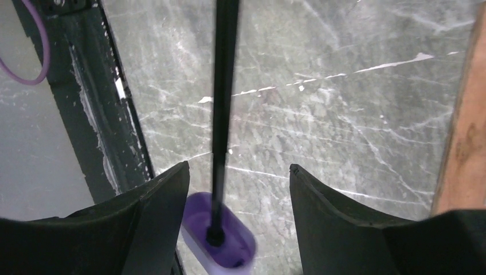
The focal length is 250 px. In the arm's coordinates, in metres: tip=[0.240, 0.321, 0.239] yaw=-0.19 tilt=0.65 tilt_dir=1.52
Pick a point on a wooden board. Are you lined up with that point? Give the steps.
Wooden board: pixel (461, 184)
Going straight down, the gripper lands at: (261, 113)
Gap right in the image ≈ 0.293 m
Gap up in the image ≈ -0.098 m
Image right, in the arm's axes = (cos(yaw), sin(yaw)) = (cos(-0.19), sin(-0.19)) = (0.982, -0.189)
Image up, in the arm's axes = (-sin(yaw), cos(yaw)) = (0.189, 0.982)
Move = gap right × image right + gap up × image up = 0.293 × (0.982, -0.189) + (-0.098) × (0.189, 0.982) = (0.269, -0.152) m
Goal = tip + move = (0.240, 0.321) + (0.269, -0.152) = (0.509, 0.169) m
Length of the move = √(0.269² + (-0.152)²) = 0.309 m
Lined up (within 0.02 m)? 0.309 ≥ 0.02, so no
